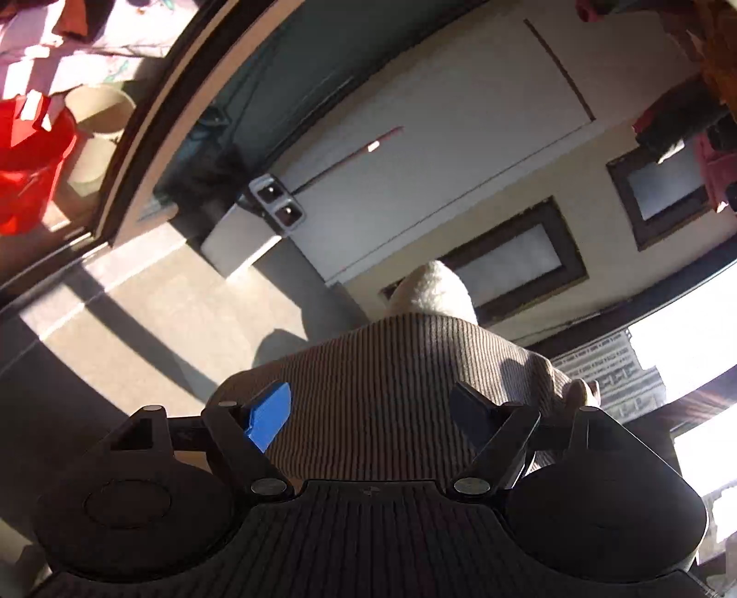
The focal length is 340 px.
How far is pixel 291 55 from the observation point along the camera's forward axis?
41.72 inches

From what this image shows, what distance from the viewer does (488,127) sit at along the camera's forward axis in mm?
1211

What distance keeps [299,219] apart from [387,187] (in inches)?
18.85

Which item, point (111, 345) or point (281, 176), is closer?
point (111, 345)

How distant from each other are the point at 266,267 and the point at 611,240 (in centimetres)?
160.3

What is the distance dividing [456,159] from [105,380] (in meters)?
1.507

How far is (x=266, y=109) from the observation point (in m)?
1.227

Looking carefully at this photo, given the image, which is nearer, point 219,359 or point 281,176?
point 219,359

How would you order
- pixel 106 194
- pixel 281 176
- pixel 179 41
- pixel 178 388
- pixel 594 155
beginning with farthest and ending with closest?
pixel 281 176, pixel 594 155, pixel 178 388, pixel 106 194, pixel 179 41

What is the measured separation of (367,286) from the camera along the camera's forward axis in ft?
5.915

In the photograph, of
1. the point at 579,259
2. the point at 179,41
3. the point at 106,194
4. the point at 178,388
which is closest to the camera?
the point at 179,41

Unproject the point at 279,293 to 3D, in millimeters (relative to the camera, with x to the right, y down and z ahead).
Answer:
(-403, -43, 1524)

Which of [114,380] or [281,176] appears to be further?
[281,176]

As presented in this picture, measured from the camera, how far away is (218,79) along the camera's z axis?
1.881 feet

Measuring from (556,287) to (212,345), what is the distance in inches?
59.74

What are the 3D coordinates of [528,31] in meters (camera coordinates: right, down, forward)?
(0.635, -1.077, 0.934)

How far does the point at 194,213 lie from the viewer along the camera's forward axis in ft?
4.190

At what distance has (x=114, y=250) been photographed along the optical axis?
92.2 cm

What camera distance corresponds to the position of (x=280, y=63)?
3.563 ft

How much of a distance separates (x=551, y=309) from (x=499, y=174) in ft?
2.350

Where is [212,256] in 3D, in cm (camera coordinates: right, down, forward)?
(-61.2, -18.2, 124.9)

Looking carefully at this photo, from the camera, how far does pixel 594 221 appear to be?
1277mm

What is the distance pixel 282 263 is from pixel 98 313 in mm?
918
